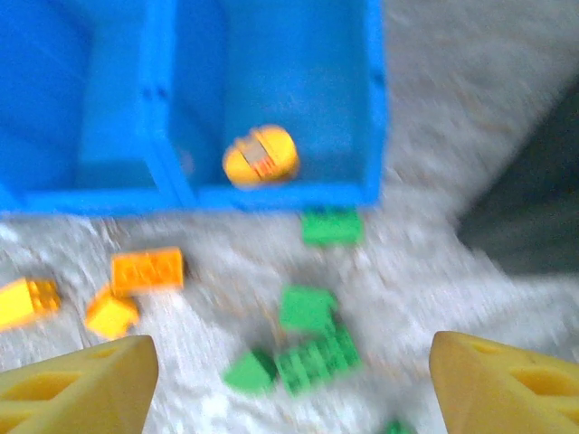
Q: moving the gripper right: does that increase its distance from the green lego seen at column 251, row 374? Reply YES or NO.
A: YES
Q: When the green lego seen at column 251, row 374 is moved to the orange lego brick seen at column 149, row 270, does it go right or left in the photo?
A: left
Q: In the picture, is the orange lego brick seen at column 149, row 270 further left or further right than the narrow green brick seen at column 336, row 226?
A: left
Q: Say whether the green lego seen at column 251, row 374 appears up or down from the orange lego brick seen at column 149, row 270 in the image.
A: down
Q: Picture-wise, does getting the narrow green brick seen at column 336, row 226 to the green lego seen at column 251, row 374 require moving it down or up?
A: down
